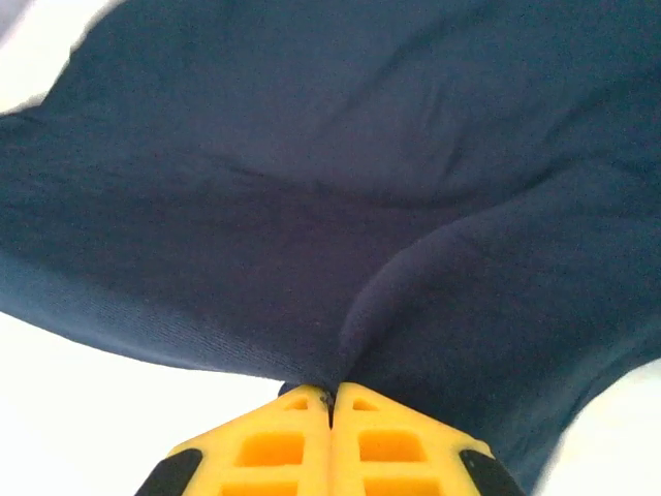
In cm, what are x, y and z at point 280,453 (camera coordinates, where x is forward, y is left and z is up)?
(7.3, 0.9, -3.6)

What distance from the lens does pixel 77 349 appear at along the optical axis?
1.043 ft

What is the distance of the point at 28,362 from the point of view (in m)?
0.329

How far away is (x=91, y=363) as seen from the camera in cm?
30.9

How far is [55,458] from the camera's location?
28.8cm

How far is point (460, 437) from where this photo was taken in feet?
0.219

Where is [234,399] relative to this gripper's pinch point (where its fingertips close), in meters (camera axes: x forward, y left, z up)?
(0.169, 0.063, -0.060)

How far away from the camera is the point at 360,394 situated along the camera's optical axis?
8.4cm

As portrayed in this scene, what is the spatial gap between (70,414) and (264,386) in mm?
159

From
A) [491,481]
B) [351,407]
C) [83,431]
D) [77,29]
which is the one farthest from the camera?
[77,29]

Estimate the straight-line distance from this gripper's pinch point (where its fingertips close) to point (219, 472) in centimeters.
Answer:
3.9

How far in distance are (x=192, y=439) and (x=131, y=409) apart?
258 mm

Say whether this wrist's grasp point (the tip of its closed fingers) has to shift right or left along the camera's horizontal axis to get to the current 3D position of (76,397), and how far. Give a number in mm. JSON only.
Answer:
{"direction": "left", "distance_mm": 191}

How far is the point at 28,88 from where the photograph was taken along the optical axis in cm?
49.0

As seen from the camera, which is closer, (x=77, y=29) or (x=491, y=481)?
(x=491, y=481)

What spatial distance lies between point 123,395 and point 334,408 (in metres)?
0.269

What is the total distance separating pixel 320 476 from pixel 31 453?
1.127 feet

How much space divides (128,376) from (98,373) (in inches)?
1.14

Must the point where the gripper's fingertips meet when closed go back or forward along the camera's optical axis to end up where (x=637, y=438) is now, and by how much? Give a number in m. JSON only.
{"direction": "forward", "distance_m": 0.099}

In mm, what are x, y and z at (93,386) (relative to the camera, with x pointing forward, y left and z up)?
(300, 177, -100)

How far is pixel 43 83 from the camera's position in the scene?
48.2 cm

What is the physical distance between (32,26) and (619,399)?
2.472 feet

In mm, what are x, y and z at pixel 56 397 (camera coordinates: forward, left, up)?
(307, 210, -111)

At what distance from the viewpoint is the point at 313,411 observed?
7.7 centimetres

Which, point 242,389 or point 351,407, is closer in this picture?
point 351,407

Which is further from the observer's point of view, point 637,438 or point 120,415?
point 120,415

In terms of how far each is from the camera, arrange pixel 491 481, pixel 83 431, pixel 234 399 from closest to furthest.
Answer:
pixel 491 481
pixel 234 399
pixel 83 431
